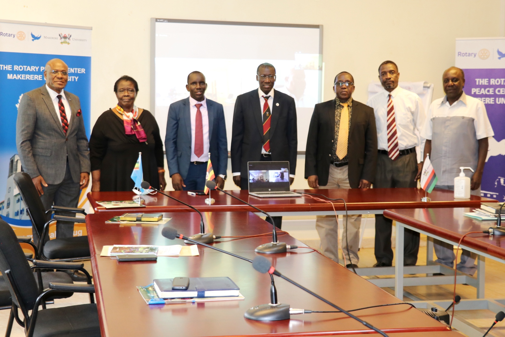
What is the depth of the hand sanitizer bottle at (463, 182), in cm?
370.7
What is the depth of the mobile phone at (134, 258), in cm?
189.2
